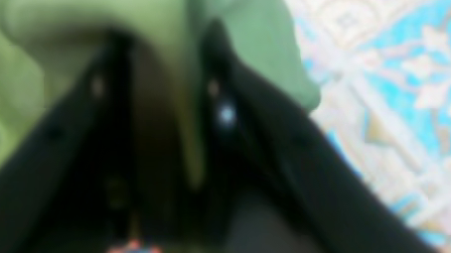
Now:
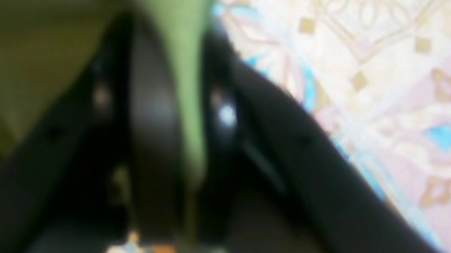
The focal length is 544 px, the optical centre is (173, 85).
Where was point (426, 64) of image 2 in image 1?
out of view
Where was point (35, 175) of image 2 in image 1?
on the gripper
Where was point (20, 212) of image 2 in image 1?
on the gripper
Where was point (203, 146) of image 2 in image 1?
moved
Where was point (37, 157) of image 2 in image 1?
on the gripper
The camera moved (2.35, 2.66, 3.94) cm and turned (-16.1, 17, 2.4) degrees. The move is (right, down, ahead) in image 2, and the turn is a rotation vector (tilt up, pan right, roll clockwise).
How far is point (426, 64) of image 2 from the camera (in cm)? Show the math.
Same point in image 1: out of view, so can't triangulate
Estimated depth ≈ 24.2 cm
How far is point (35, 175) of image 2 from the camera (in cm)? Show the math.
Same point in image 1: it moves with the camera, so can't triangulate
Estimated depth ≈ 7.7 cm
